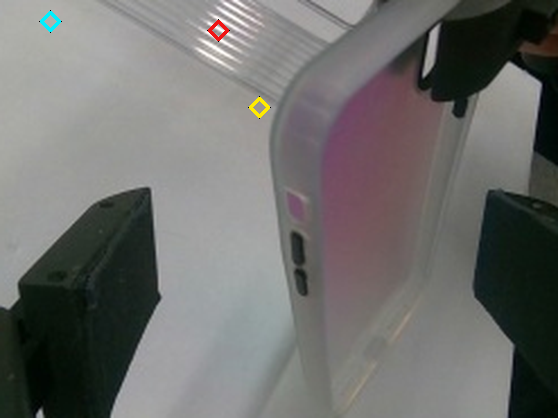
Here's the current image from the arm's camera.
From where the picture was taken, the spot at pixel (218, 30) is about 34 cm away.
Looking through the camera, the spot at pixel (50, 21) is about 29 cm away.
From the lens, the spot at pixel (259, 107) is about 31 cm away.
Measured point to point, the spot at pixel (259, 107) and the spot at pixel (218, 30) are 7 cm apart.
